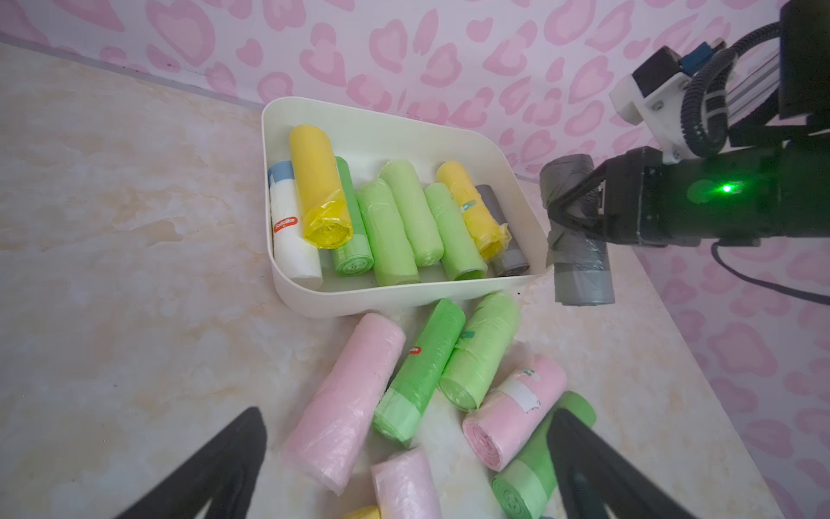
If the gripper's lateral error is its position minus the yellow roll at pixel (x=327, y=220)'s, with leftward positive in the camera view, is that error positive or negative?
negative
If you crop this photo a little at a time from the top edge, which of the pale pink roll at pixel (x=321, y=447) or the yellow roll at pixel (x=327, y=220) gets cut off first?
the yellow roll
